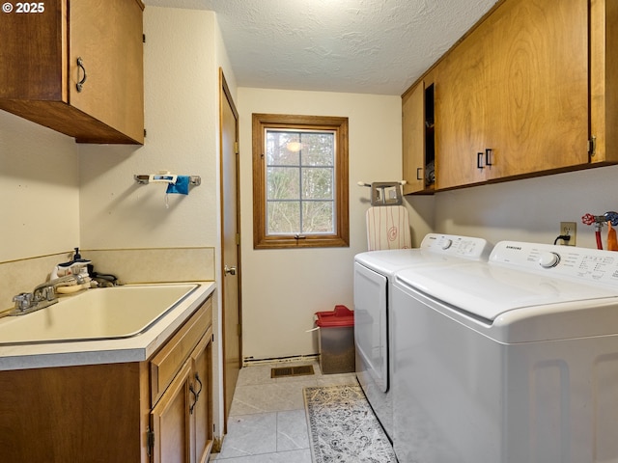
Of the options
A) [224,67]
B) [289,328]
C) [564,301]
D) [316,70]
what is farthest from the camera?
[289,328]

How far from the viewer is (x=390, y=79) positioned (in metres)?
2.21

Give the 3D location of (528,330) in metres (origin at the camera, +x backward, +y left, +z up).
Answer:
(-0.72, -0.56, -0.25)

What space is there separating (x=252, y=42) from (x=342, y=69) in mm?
669

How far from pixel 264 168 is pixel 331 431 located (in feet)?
6.26

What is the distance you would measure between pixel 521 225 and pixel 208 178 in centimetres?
180

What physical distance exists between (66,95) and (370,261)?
1567 mm

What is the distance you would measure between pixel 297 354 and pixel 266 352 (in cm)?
27

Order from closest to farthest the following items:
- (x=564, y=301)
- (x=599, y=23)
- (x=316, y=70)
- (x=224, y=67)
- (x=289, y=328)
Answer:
(x=564, y=301) → (x=599, y=23) → (x=224, y=67) → (x=316, y=70) → (x=289, y=328)

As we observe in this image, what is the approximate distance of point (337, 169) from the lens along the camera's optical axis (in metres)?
2.46

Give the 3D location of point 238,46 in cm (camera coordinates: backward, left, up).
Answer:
(-177, 44, 116)

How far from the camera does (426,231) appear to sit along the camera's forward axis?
2.55m

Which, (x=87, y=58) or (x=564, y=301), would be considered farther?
(x=87, y=58)

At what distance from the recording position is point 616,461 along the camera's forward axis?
2.55 feet

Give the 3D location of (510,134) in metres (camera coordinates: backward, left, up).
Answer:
(-1.36, -0.97, 0.47)

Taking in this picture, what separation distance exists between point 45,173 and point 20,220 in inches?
9.7

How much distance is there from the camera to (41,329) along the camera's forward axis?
3.39 feet

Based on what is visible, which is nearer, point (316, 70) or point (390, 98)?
point (316, 70)

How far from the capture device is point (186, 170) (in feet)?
4.91

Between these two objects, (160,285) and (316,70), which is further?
(316,70)

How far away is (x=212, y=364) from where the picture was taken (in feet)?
4.89

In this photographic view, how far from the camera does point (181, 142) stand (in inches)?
58.7

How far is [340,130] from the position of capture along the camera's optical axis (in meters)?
2.45
